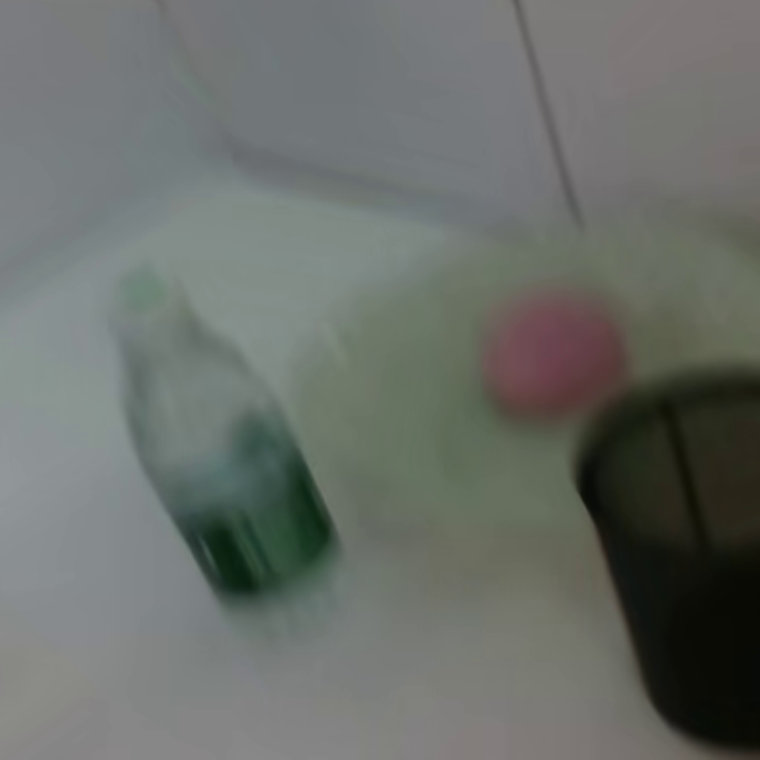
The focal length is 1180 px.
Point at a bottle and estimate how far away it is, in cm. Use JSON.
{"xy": [213, 438], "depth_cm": 46.5}
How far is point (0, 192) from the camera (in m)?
0.93
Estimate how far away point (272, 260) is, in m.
0.79
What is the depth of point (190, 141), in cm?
99.4
